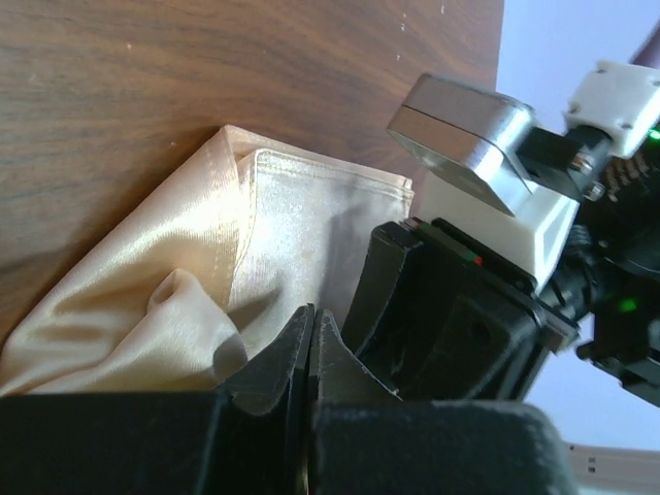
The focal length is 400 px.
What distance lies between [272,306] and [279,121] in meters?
0.073

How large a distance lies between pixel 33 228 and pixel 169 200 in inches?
1.22

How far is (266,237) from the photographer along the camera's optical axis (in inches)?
5.97

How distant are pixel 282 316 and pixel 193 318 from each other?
0.063 metres

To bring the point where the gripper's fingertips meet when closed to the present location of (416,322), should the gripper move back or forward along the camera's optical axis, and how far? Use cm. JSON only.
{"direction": "forward", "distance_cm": 2.6}

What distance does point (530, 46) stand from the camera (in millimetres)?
642

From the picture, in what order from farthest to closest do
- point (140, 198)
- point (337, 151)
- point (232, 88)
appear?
1. point (337, 151)
2. point (232, 88)
3. point (140, 198)

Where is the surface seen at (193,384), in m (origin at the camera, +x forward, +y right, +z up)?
(0.109, -0.039, -0.036)

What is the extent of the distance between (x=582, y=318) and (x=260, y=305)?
149mm

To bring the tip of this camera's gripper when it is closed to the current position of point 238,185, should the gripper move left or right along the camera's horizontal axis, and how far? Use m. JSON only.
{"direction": "left", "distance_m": 0.023}

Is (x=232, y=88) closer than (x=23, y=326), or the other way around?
(x=23, y=326)

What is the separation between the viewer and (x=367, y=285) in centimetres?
17.1

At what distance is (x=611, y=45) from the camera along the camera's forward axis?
0.592 m

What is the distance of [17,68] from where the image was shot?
77 mm

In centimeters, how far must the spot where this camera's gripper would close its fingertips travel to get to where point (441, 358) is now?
4.8

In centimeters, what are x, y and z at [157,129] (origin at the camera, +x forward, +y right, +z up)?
(10.6, -4.8, 3.2)

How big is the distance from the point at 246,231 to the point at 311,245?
0.153 ft

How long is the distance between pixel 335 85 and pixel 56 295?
0.473ft

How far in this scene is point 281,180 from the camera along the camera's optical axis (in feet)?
0.505

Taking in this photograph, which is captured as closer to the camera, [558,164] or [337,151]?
[558,164]

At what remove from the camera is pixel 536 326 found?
12.5 centimetres

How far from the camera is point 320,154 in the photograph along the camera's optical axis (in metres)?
0.181

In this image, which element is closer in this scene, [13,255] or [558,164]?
[13,255]

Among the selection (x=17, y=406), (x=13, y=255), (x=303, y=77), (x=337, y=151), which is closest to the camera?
(x=17, y=406)

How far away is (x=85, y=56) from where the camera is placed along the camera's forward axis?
0.088 metres

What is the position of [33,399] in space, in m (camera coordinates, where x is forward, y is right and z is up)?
(0.033, -0.025, -0.013)

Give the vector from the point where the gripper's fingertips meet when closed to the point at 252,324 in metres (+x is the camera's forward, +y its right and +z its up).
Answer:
(0.004, -0.024, -0.003)
